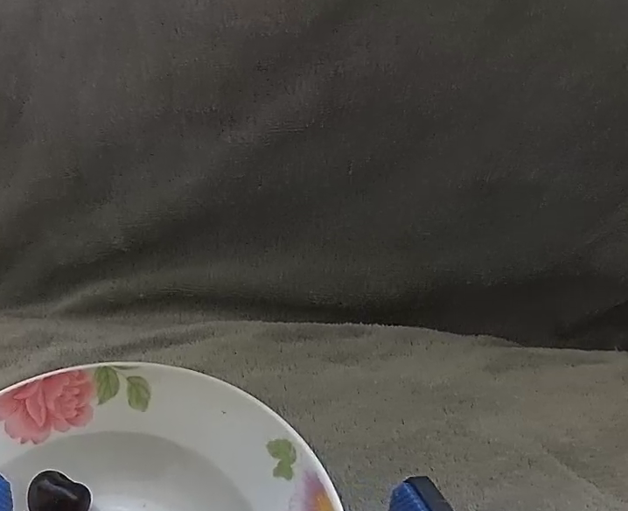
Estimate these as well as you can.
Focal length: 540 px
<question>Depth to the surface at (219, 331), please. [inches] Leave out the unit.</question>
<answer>10.1</answer>
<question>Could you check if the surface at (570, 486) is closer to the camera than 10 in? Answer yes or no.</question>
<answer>Yes</answer>
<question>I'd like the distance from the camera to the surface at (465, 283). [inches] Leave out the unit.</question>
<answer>10.2</answer>
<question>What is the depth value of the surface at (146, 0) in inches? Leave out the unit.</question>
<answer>7.8</answer>
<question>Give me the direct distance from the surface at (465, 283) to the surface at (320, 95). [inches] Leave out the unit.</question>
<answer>4.5</answer>
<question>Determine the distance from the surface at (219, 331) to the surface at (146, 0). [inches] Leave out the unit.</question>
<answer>6.2</answer>
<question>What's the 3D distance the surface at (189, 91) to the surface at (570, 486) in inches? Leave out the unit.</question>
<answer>8.9</answer>
